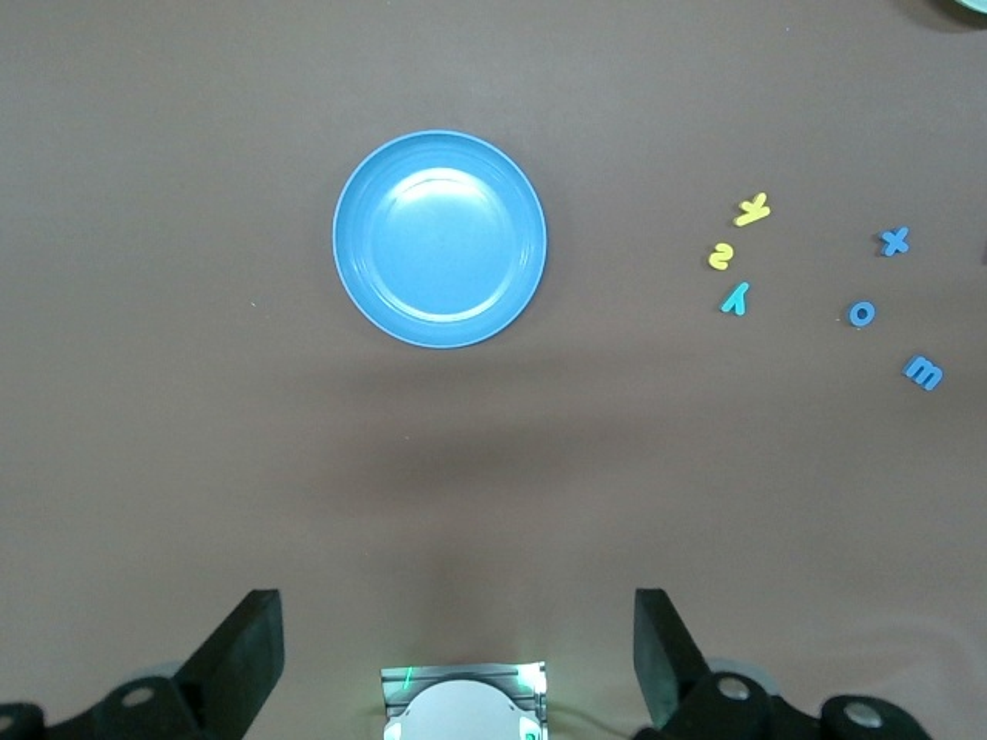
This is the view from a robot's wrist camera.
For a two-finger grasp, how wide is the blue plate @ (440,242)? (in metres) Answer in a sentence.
To fit around the blue plate @ (440,242), the fingers should spread 0.197 metres.
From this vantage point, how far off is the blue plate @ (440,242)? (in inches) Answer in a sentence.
The blue plate @ (440,242) is at a depth of 22.5 inches.
